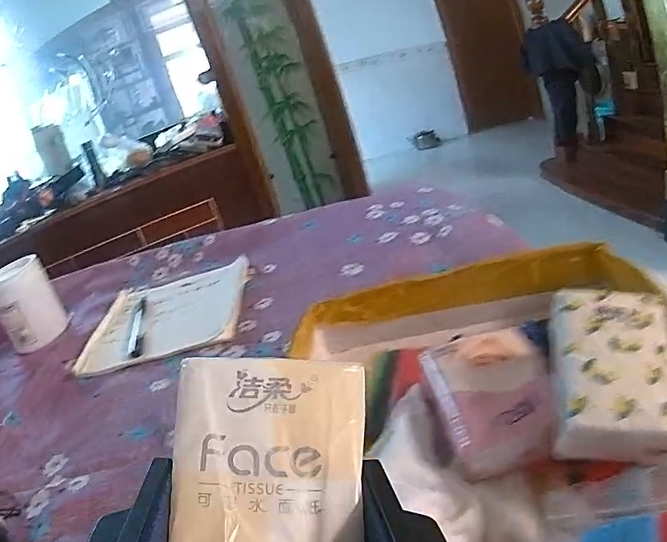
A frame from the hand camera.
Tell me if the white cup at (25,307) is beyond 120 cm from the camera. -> No.
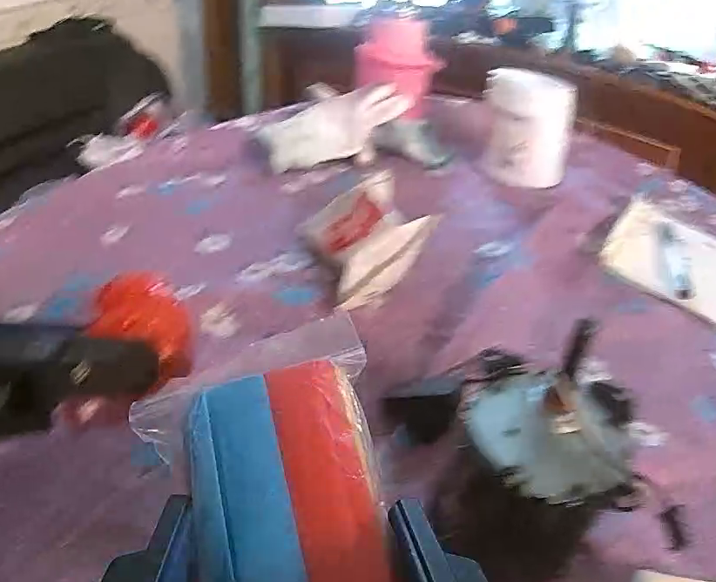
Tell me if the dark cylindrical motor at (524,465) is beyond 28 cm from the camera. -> No.
